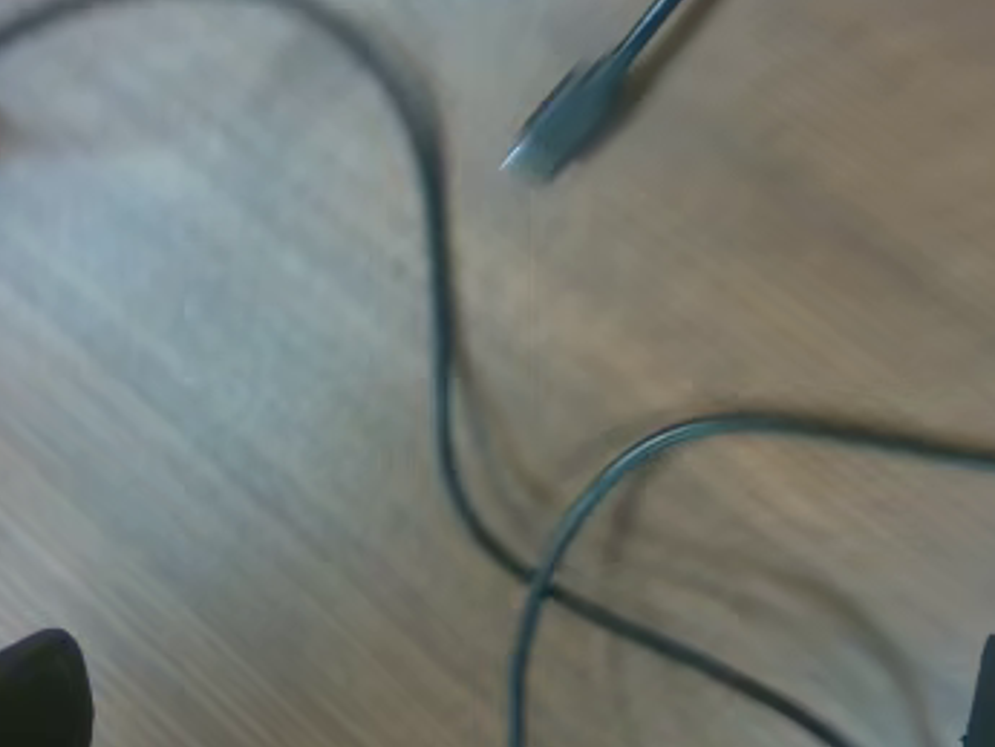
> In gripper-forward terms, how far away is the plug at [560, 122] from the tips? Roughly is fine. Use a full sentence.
The forward distance from the fingertips along the tool axis to the plug at [560, 122] is 4 in.
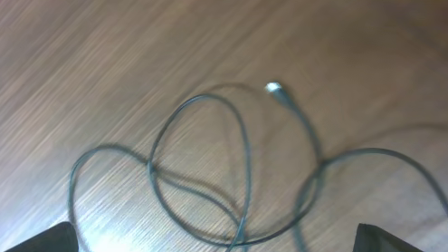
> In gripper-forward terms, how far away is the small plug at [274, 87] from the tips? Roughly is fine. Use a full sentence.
The forward distance from the fingertips along the tool axis to the small plug at [274, 87] is 7 in.
